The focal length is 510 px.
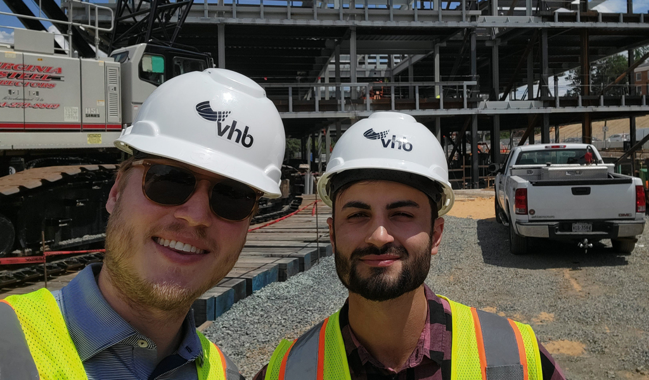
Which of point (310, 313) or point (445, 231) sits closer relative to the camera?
point (310, 313)

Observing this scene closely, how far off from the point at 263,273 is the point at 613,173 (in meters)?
7.62

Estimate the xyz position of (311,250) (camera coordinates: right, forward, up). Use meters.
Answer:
(-0.21, 8.38, -0.99)

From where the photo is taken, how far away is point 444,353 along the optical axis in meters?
1.96

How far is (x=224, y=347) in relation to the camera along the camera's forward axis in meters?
4.92

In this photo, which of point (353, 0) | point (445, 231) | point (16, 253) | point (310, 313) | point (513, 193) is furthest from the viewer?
point (353, 0)

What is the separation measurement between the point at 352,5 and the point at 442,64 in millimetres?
13306

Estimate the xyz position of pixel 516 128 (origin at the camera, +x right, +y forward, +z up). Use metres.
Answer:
(15.29, 40.88, 4.88)

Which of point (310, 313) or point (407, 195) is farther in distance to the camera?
point (310, 313)

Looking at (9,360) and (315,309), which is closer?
(9,360)

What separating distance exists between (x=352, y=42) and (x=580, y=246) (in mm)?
15758

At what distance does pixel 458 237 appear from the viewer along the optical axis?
1152 centimetres

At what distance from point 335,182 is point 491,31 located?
1035 inches

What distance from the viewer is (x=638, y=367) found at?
4695 millimetres

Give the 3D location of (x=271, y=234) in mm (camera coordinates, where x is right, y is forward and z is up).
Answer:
(-1065, 10312, -899)

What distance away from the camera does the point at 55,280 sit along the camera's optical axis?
23.6 ft

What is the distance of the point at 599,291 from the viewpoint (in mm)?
7125

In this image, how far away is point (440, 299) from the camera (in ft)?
7.26

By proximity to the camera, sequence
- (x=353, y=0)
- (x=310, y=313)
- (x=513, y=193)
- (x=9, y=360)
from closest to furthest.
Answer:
1. (x=9, y=360)
2. (x=310, y=313)
3. (x=513, y=193)
4. (x=353, y=0)

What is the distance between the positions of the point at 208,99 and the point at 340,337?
1074 mm

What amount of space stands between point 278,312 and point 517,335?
424 centimetres

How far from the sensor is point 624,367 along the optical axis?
15.4 ft

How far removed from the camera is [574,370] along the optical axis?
4707mm
